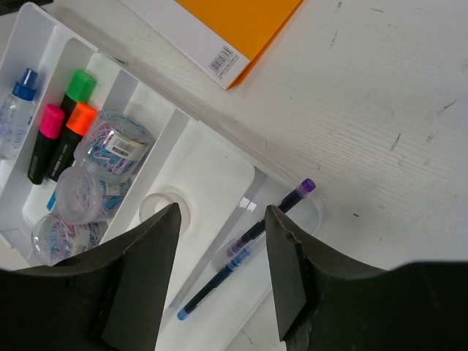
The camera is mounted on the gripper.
**Measure how far the blue pen located at column 249, row 251 is from the gripper's fingertips. A rough figure will do.**
140 mm

